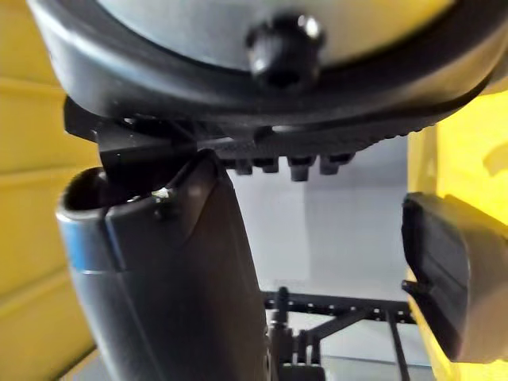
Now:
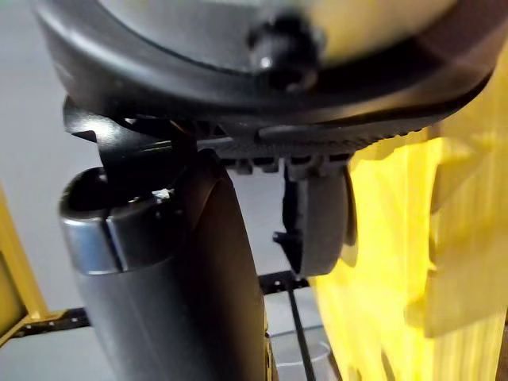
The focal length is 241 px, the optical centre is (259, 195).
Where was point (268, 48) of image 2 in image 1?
moved
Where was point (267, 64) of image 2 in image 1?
moved
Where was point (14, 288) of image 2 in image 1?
hidden
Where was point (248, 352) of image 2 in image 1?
on the gripper
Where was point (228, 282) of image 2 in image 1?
on the gripper
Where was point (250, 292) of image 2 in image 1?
on the gripper
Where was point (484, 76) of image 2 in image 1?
on the gripper
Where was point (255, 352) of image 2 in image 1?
on the gripper
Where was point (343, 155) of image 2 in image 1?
on the gripper
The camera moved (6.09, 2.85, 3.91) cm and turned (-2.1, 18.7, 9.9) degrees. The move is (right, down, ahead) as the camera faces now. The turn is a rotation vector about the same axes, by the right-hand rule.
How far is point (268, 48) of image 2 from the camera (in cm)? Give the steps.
In image 1: it moved, so can't triangulate
Estimated depth ≈ 4.7 cm
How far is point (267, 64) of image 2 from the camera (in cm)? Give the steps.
In image 1: it moved, so can't triangulate
Estimated depth ≈ 4.9 cm
